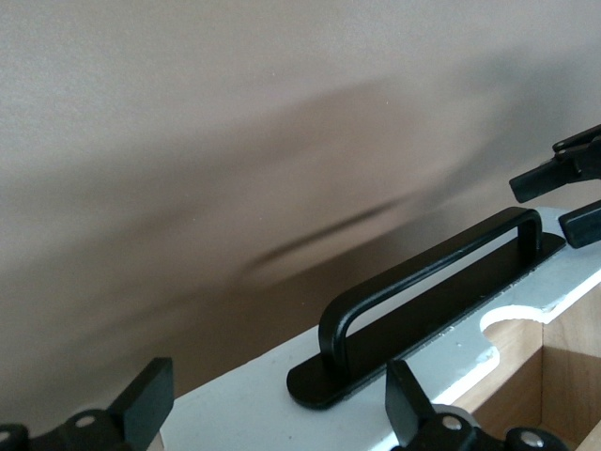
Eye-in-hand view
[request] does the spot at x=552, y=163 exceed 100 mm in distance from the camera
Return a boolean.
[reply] True
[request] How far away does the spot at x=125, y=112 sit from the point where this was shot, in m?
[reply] 0.226 m.
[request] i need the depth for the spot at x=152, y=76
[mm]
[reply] 230 mm.
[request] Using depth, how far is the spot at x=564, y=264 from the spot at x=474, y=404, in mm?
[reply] 149 mm.
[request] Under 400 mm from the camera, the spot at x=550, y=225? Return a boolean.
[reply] True
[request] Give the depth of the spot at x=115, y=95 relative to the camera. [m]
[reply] 0.222 m.
